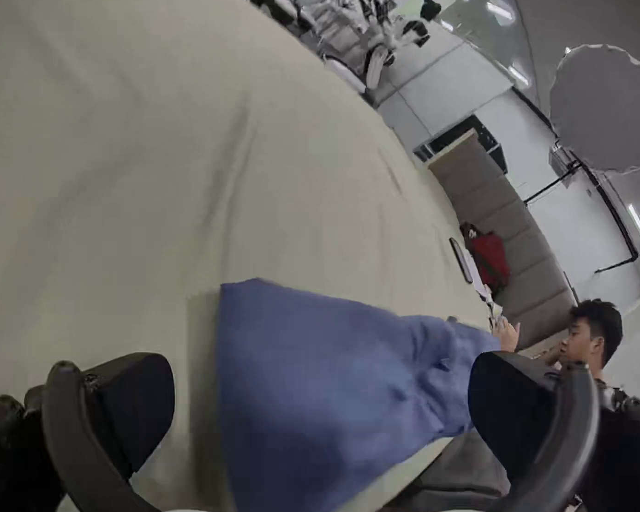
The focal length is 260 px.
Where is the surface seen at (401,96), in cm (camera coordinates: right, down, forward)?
(108.0, -208.3, 291.1)

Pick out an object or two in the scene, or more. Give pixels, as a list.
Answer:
- shirt (327,389)

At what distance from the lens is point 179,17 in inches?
9.49

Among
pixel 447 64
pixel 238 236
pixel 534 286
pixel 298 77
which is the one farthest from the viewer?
pixel 447 64

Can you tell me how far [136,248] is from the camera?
0.117 m

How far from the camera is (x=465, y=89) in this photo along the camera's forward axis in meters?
2.319

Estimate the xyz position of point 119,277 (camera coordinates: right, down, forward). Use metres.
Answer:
(-0.098, 0.013, 0.104)

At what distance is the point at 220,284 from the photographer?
0.145 meters

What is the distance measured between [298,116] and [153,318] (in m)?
0.350

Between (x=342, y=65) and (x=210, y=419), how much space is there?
2.773 metres

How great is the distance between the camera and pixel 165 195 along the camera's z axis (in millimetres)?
142

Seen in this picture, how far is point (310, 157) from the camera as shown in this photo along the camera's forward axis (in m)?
0.318

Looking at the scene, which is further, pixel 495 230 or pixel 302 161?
pixel 495 230

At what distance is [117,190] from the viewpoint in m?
0.118

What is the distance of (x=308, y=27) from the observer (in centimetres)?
328.8

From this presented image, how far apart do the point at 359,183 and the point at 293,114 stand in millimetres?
151

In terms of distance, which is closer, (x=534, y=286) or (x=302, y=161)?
(x=302, y=161)

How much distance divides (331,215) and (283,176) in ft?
0.229
